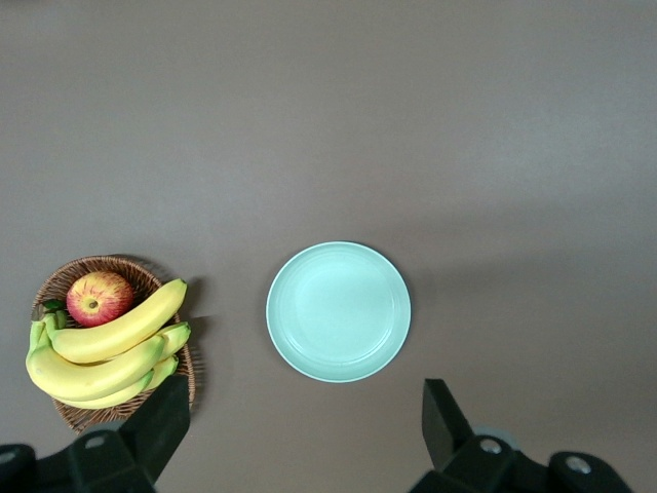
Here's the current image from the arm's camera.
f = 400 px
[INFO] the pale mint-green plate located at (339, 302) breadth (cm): 20
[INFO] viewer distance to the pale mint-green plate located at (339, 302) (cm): 57
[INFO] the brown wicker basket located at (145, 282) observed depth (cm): 54
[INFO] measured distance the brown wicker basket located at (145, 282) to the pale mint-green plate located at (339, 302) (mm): 268
